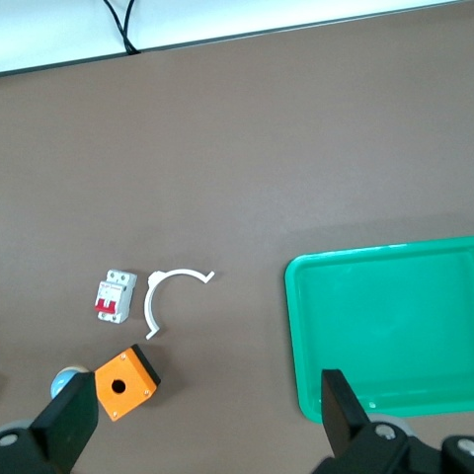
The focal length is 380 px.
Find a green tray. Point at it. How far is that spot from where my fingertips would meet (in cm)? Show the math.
Where the fingertips would meet: at (209, 377), depth ≈ 16.4 cm
Green tray: at (406, 316), depth ≈ 61.4 cm
Forward = object depth - fingertip depth = 61.4 - 16.4 = 45.0 cm
Right of the fingertips ≈ 28.8 cm
Down from the fingertips ≈ 6.6 cm
Straight-line distance = √(forward² + right² + down²) = √(45.0² + 28.8² + 6.6²) = 53.8 cm
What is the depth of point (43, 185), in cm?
65.6
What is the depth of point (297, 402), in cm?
61.7
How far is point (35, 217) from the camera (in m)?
0.654
